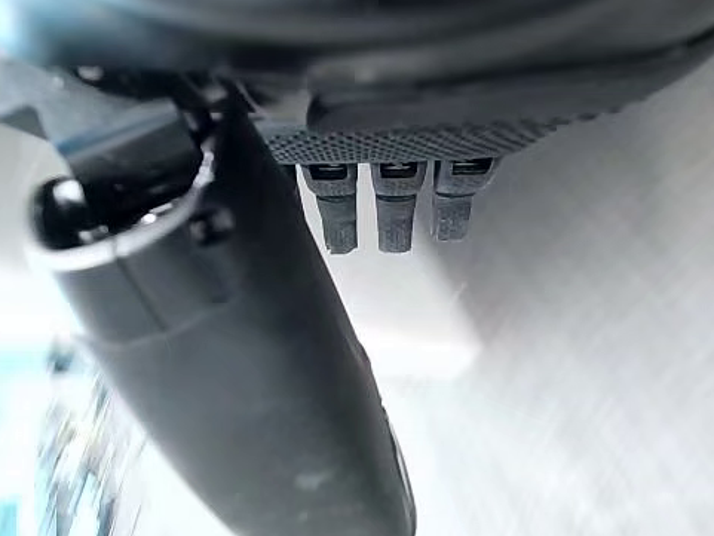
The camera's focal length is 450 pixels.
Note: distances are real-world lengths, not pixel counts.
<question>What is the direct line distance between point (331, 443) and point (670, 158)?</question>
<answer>69.1 centimeters</answer>
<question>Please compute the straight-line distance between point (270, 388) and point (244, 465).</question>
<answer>1.5 centimeters</answer>
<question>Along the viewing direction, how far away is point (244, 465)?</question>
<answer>6.6 centimeters</answer>
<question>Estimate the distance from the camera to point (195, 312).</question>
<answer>5.3 centimeters</answer>
